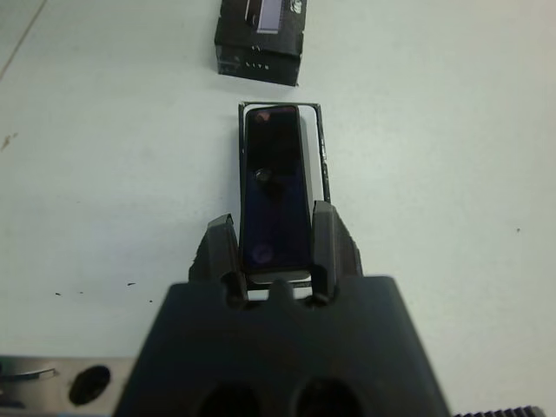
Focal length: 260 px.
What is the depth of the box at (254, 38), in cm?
16.0
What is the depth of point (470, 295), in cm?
16.4
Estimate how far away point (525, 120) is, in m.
0.20
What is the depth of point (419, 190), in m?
0.18
